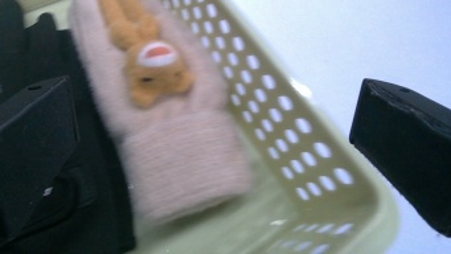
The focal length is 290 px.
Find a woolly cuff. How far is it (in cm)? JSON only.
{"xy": [188, 171], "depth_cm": 16.1}
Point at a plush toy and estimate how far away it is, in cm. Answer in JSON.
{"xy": [159, 76], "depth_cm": 17.4}
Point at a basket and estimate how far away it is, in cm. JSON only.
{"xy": [318, 208], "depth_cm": 17.1}
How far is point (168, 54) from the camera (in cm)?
17.7
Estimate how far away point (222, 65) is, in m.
0.201
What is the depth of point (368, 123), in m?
0.084
